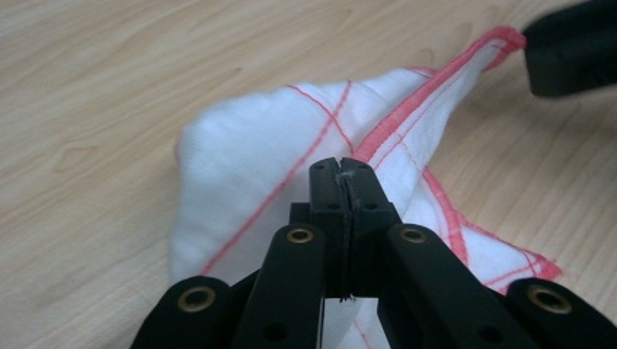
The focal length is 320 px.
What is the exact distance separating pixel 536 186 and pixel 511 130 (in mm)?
38

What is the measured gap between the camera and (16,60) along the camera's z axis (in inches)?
7.26

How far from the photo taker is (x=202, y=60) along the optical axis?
197mm

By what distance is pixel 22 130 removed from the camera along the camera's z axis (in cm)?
16.4

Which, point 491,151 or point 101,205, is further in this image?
point 491,151

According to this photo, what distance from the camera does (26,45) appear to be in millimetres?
190

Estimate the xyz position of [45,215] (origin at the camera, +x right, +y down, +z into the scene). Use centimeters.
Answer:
(-12.2, 1.9, 14.5)

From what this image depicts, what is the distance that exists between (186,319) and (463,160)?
170mm

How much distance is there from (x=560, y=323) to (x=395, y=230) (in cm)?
3.3

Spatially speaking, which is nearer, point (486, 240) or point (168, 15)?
point (486, 240)

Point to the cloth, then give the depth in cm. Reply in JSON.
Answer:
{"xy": [248, 146], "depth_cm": 9.7}

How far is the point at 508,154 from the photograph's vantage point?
0.605 feet

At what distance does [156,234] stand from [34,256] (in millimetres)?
51

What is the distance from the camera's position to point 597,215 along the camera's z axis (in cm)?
17.1

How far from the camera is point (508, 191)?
0.173m

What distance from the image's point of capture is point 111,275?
13.6 centimetres

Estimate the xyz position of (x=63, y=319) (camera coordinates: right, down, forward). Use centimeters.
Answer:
(-9.9, 5.9, 12.7)

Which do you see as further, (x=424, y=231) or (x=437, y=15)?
(x=437, y=15)
